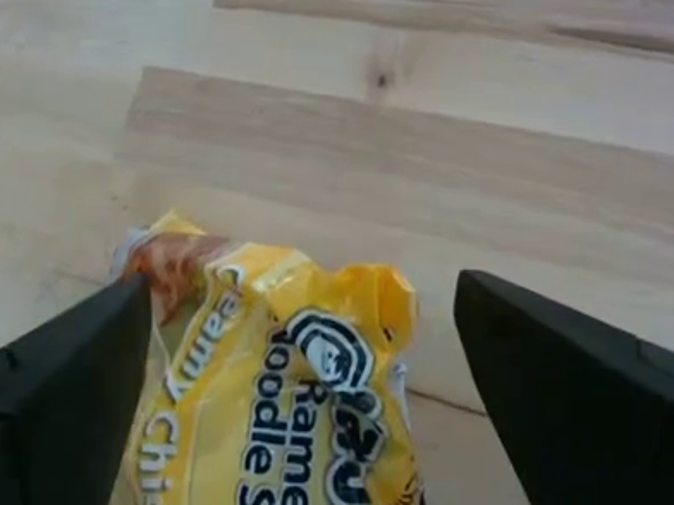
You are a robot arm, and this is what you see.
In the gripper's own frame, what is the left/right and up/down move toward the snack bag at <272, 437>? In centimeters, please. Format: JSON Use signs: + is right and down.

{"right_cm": -0.9, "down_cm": 3.9}

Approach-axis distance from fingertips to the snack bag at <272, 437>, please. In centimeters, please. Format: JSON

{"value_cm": 0.5}

